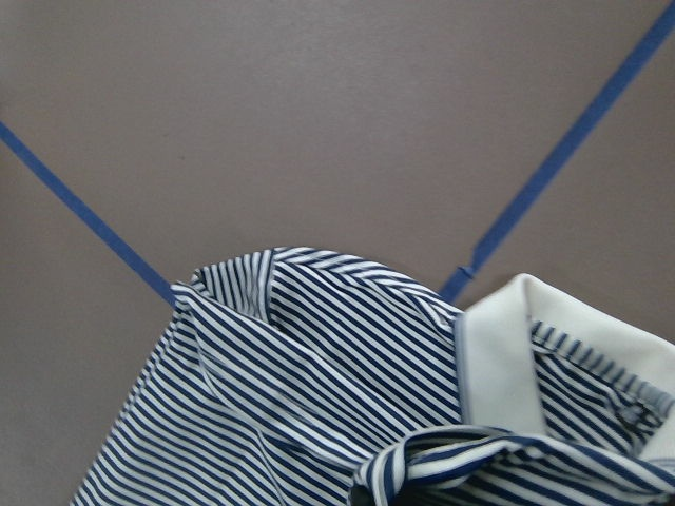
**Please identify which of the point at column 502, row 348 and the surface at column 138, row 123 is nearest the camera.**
The point at column 502, row 348

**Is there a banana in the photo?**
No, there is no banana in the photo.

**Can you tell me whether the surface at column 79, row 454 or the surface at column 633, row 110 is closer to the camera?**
The surface at column 633, row 110

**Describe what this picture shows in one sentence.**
Navy and white striped fabric with a white band lies bunched up on a brownish-grey surface marked with strips of blue tape.

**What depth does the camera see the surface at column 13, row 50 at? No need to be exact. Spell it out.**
Three hundred sixty-six millimetres

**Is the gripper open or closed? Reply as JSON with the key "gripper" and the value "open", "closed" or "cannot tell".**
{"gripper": "cannot tell"}

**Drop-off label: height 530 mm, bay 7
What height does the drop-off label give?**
The drop-off label gives a height of 530 mm.

